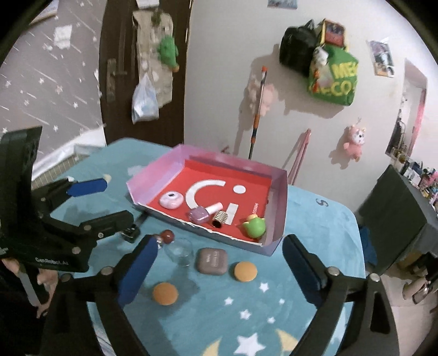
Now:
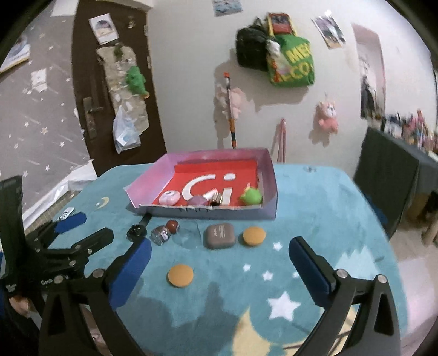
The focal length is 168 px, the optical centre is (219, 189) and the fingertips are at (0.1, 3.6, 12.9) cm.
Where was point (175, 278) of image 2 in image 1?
[159, 294]
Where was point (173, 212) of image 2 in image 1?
[171, 220]
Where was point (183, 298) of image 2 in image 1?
[161, 316]
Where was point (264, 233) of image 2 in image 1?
[255, 272]
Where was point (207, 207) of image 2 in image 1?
[207, 229]
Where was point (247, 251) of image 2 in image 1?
[234, 284]
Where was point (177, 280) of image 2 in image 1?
[160, 297]
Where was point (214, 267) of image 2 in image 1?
[198, 293]
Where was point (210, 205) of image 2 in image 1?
[211, 225]
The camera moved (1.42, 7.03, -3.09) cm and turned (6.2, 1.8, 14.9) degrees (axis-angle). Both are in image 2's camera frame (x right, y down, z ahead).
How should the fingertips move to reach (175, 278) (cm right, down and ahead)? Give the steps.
In image 1: (159, 294)
Lens distortion: too large to triangulate
Estimated depth: about 21.0 cm
Right of the camera: about -6.3 cm
Down from the camera: about 12.6 cm
Offset = (right, down, depth) - fingertips = (-6.3, 12.6, 21.0) - (0.1, 3.6, 12.9) = (-6.4, 9.0, 8.1) cm
Would closing now pinch that exact spot? no
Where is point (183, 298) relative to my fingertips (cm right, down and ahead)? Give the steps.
In image 1: (161, 316)
Lens distortion: too large to triangulate
Estimated depth: about 19.6 cm
Right of the camera: about -5.1 cm
Down from the camera: about 15.3 cm
Offset = (right, down, depth) - fingertips = (-5.1, 15.3, 19.6) - (0.1, 3.6, 12.9) = (-5.2, 11.7, 6.7) cm
Would closing now pinch that exact spot? no
